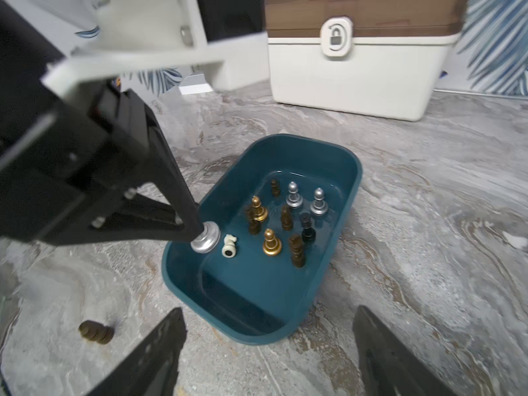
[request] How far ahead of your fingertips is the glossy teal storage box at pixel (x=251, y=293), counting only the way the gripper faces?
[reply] 4.7 in
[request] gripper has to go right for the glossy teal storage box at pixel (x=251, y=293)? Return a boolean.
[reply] False
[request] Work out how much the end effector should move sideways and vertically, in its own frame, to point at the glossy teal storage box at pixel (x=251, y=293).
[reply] Left 1.0 in and down 4.9 in
